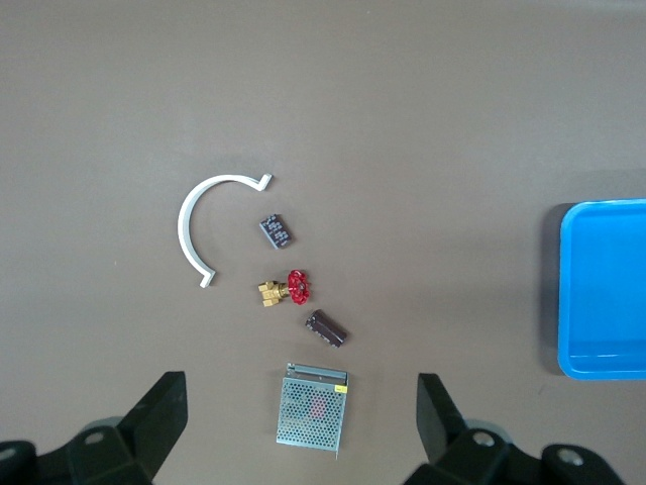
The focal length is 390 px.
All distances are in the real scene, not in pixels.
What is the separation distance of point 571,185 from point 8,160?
0.866 metres

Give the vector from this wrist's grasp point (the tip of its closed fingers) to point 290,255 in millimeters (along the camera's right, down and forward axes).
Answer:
(-45, -49, 444)

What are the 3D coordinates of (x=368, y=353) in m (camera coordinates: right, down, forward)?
(0.068, 0.168, 0.620)

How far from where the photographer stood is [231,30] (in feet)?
1.878

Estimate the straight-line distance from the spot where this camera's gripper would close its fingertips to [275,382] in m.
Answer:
0.502

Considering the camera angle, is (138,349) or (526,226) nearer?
(526,226)

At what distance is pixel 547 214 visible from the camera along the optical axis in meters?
0.579

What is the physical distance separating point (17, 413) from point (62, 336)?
16.4cm

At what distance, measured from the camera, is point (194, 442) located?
2.150ft

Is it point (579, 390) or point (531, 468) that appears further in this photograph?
point (579, 390)

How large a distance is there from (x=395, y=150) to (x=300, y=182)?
149 millimetres

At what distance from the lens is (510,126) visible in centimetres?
56.7

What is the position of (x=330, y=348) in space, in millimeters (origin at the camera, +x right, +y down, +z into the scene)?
(7, 161, 623)

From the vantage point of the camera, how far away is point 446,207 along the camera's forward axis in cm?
58.6

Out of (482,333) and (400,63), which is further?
(482,333)

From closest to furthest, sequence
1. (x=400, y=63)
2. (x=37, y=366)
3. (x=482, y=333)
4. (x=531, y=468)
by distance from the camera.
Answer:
(x=531, y=468) → (x=400, y=63) → (x=482, y=333) → (x=37, y=366)

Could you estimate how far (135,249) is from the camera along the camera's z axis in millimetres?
621

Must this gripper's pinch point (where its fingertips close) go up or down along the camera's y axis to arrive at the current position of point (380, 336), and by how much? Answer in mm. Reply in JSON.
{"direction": "down", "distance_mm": 80}

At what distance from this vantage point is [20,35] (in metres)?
0.590

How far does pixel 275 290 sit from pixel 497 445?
1.657ft

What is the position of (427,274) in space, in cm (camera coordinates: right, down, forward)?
(15.5, 4.2, 60.0)

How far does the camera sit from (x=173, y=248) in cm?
61.7

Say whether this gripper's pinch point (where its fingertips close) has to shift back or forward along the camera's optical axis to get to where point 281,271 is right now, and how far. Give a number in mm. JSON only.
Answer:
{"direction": "forward", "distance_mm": 448}

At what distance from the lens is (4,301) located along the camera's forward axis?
2.108ft

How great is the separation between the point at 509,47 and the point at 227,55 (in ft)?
1.340

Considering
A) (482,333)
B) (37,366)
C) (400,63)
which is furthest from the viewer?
(37,366)

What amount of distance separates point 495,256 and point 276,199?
34.3 cm
